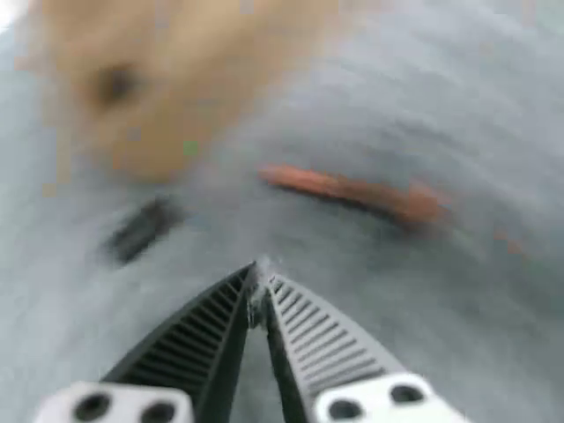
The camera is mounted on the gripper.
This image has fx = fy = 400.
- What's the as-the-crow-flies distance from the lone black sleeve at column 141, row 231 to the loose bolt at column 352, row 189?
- 112 mm.
